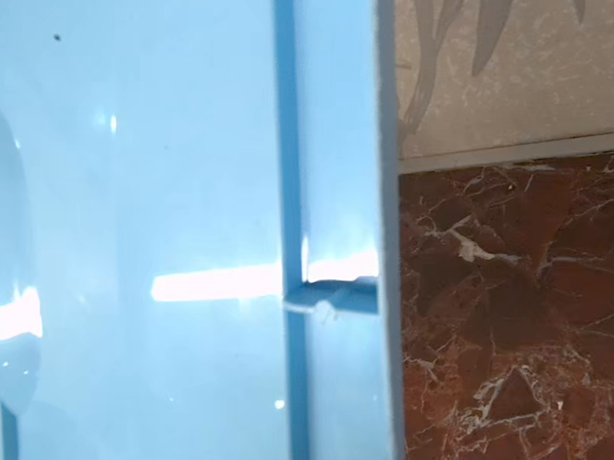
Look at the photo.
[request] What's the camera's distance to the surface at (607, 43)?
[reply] 434 mm
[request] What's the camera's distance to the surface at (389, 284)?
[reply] 81 mm
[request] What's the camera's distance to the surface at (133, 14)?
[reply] 120 mm
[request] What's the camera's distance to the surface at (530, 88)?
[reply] 504 mm
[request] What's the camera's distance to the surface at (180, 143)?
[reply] 118 mm
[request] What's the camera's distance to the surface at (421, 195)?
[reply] 585 mm
